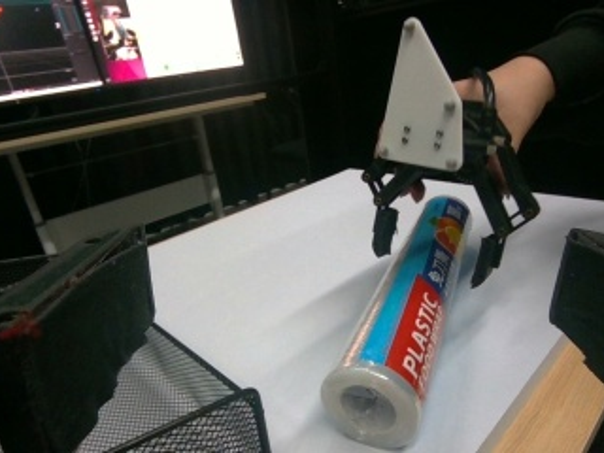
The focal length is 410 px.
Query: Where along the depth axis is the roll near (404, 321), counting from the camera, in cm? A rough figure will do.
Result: 26
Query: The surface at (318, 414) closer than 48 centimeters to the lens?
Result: yes
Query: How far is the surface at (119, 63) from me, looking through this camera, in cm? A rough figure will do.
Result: 179
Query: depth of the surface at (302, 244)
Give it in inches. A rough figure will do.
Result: 21
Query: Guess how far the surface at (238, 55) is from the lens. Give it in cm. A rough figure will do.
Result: 202
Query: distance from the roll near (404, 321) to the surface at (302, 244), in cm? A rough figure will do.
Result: 29
